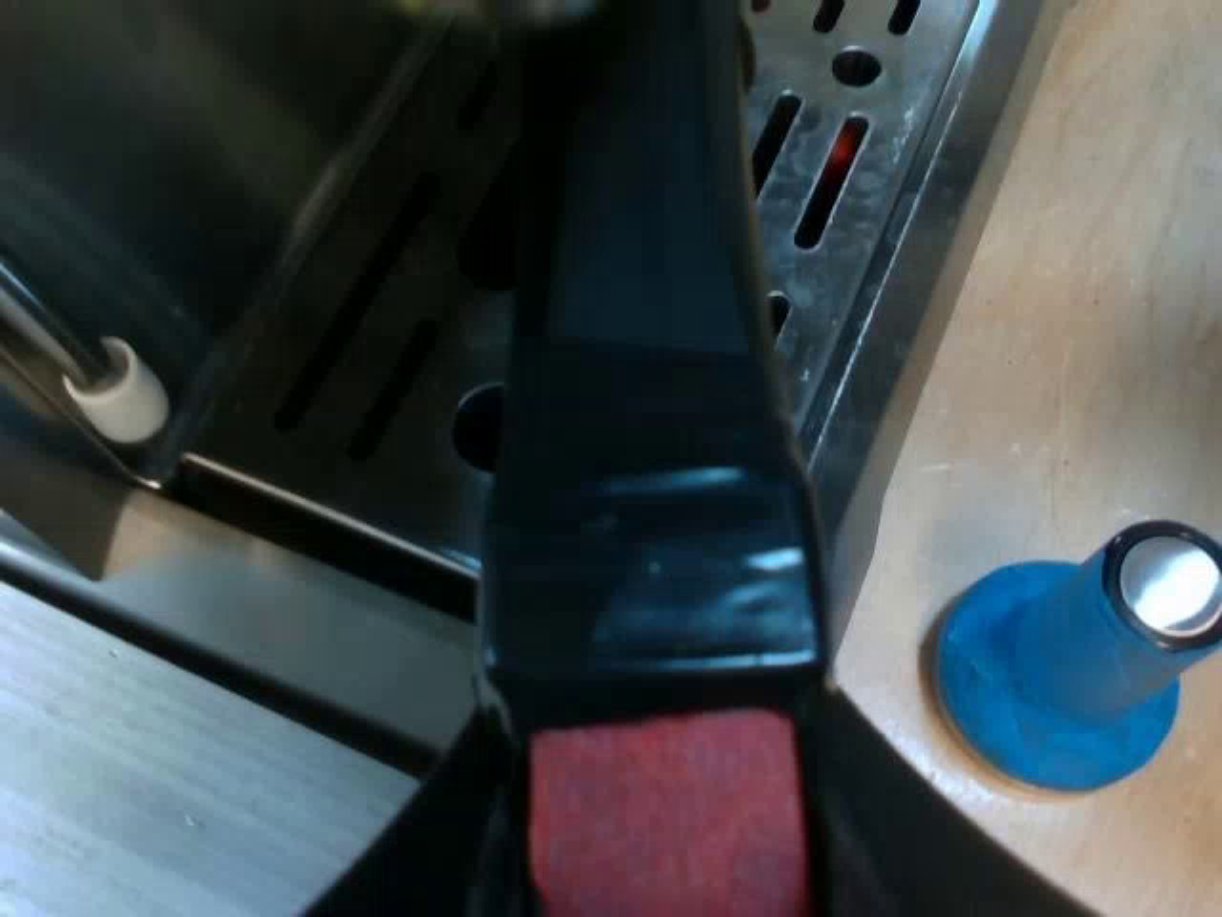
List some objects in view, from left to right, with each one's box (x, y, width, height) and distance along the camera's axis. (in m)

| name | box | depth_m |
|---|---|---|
| metal espresso machine | [0, 0, 1071, 913] | 0.231 |
| blue coffee tamper | [936, 522, 286, 269] | 0.226 |

